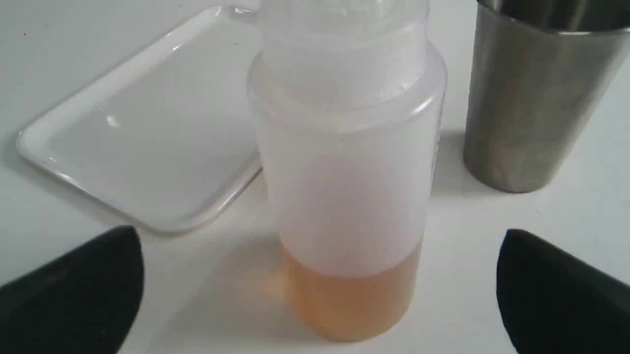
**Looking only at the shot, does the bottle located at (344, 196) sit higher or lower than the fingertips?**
higher

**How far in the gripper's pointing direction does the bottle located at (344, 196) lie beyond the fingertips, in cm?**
3.5cm

